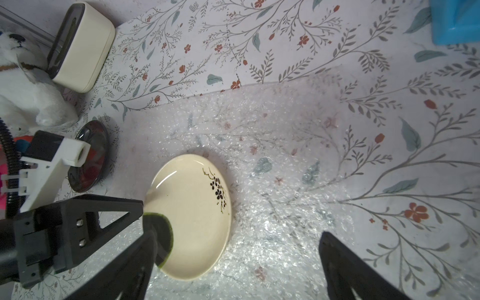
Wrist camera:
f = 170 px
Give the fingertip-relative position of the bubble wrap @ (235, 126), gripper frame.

Left: 0.5 cm, up: 0.2 cm, forward: 17.2 cm

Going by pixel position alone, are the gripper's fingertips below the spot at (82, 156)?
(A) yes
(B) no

(A) yes

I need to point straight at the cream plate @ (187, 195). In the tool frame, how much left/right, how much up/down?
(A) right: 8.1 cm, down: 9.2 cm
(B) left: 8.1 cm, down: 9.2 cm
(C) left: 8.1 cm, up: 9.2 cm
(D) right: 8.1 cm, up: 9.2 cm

(B) left: 8.1 cm, down: 9.2 cm

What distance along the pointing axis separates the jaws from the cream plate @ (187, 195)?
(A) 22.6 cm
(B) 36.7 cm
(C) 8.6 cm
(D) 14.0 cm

(D) 14.0 cm

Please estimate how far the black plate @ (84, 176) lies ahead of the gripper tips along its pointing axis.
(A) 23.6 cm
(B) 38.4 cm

(A) 23.6 cm

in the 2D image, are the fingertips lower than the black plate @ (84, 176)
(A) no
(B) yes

(B) yes

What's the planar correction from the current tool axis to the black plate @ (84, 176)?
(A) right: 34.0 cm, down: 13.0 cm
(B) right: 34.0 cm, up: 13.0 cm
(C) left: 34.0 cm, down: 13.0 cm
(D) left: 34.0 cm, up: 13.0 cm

(C) left: 34.0 cm, down: 13.0 cm

